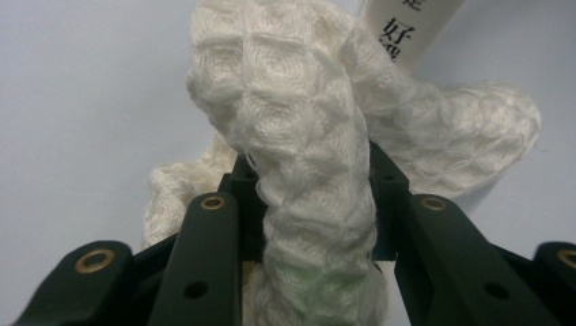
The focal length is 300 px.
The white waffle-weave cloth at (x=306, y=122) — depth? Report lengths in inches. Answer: 2.6 in.
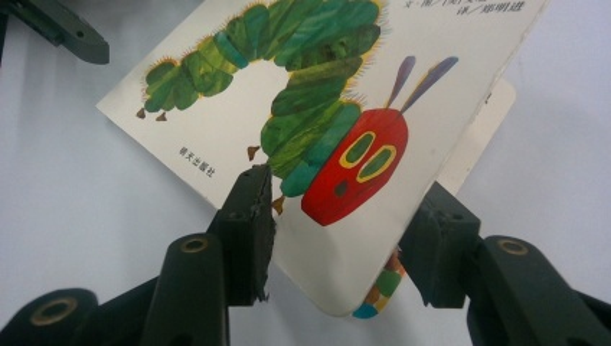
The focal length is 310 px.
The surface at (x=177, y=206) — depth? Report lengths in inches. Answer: 6.1 in.
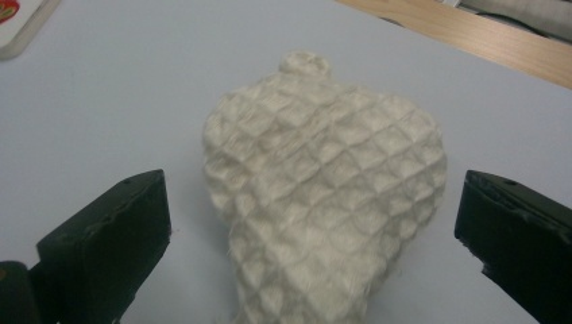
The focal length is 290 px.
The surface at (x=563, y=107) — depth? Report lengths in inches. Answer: 8.4 in.
